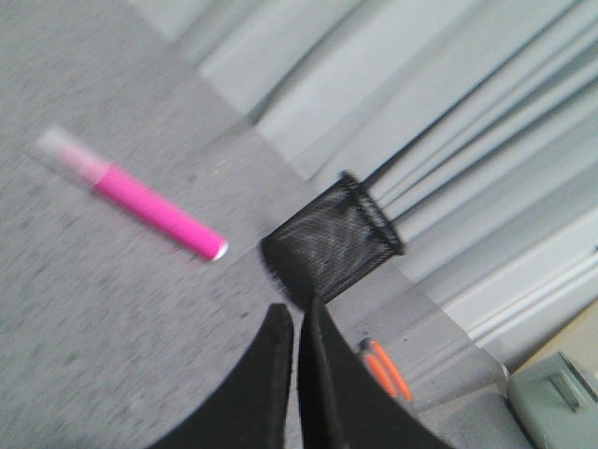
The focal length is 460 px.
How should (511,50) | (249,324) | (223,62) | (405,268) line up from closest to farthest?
1. (249,324)
2. (223,62)
3. (511,50)
4. (405,268)

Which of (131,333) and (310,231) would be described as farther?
(310,231)

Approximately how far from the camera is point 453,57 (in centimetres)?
67.7

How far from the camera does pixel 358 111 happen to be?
643mm

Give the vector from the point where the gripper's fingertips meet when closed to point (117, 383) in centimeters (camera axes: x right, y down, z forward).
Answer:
(-7.4, 3.9, 7.3)

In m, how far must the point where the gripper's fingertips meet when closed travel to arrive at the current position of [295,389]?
0.19

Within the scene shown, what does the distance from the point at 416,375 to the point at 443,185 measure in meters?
0.38

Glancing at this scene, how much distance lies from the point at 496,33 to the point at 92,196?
61.8 cm

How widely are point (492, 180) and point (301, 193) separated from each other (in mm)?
373

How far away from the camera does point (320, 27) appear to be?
22.86 inches

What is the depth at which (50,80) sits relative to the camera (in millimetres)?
295

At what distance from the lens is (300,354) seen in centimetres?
10.9

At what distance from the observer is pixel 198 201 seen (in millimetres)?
357

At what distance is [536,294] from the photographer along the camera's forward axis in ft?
3.30

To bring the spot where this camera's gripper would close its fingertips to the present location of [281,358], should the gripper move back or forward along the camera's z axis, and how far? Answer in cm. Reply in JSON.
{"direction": "back", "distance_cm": 3.2}

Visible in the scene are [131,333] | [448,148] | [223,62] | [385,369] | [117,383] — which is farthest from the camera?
[448,148]

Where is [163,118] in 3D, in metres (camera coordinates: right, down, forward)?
(-0.119, -0.076, 0.403)

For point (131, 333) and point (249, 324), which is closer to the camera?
point (131, 333)

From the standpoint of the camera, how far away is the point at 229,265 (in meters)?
0.33

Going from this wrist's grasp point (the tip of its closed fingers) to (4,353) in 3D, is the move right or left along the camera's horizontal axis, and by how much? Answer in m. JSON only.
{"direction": "left", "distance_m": 0.101}

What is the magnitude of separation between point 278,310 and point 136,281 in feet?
0.52

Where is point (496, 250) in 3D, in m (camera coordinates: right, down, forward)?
(0.391, 0.088, 0.920)

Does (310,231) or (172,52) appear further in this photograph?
(172,52)

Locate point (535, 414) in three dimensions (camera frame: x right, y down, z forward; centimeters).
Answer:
(40.7, 35.9, 80.1)

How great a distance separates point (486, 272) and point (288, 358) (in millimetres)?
953

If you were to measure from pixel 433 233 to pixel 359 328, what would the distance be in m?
0.44

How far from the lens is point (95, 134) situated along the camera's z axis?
299mm
